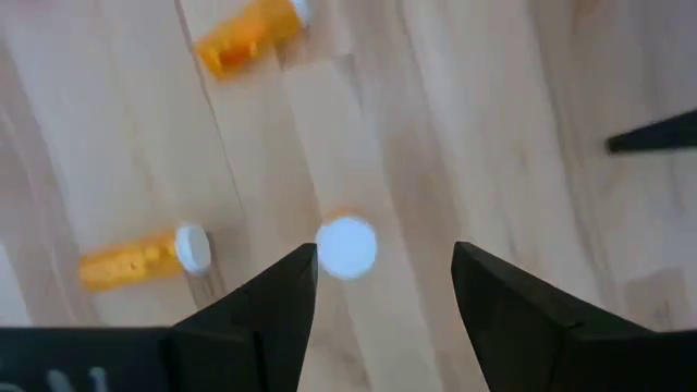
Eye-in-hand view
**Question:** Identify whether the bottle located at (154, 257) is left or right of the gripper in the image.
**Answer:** Left, judging by the image.

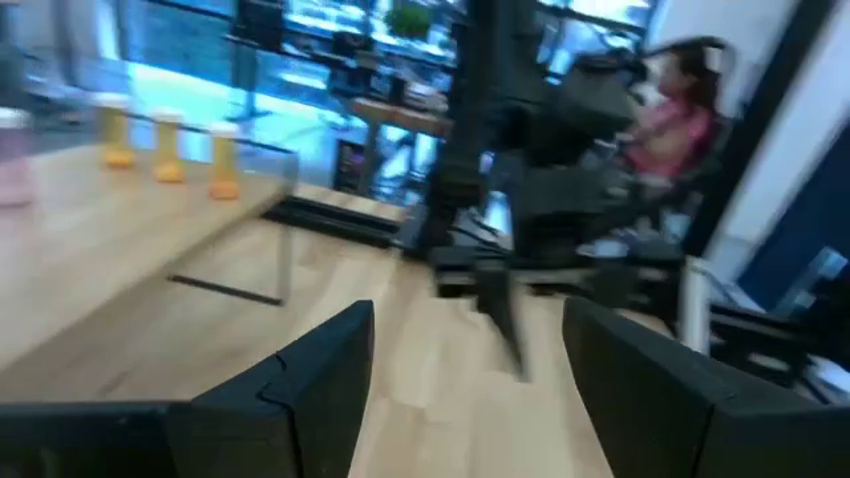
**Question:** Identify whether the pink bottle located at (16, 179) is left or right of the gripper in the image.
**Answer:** Left, judging by the image.

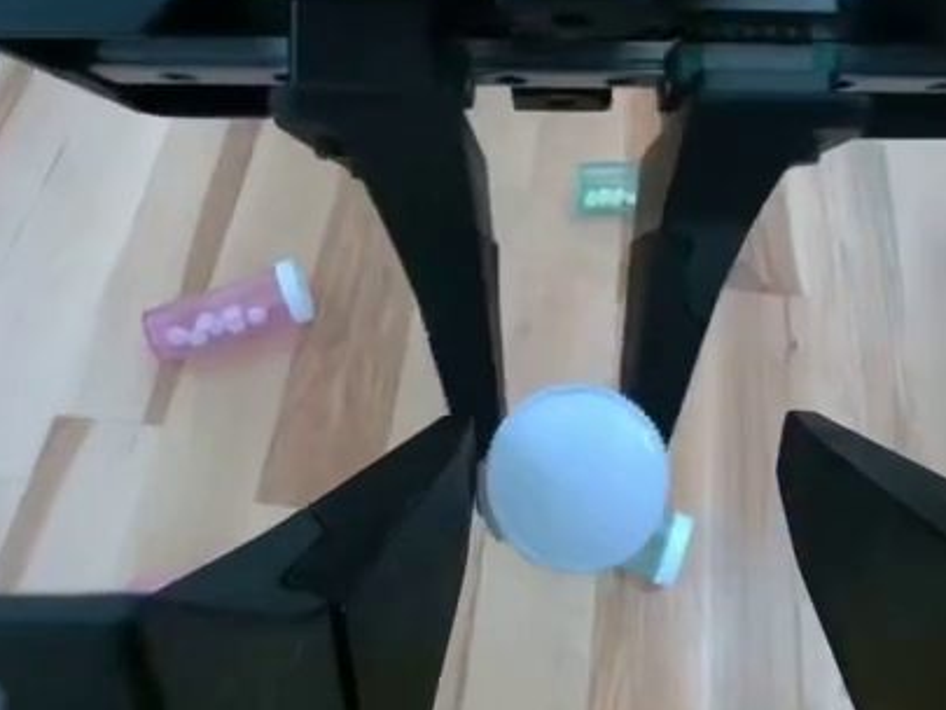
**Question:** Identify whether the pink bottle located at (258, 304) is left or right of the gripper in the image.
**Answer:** Left, judging by the image.

